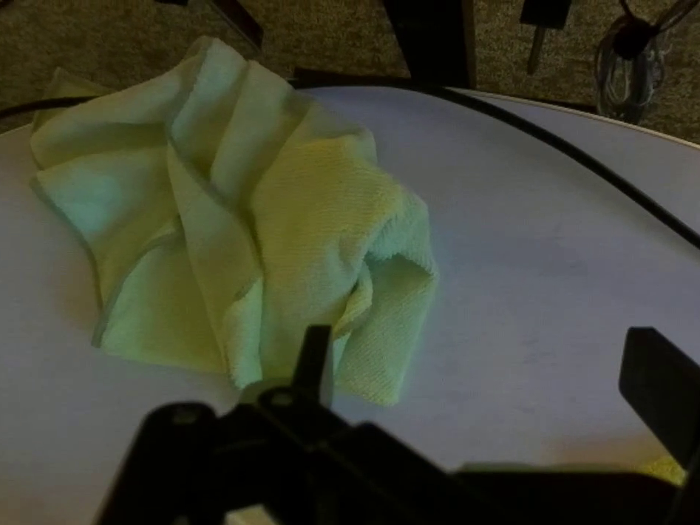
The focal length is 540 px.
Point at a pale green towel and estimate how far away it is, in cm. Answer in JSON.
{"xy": [228, 200], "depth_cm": 32.7}
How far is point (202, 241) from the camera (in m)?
0.33
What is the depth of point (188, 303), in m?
0.35
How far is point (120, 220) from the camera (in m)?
0.36
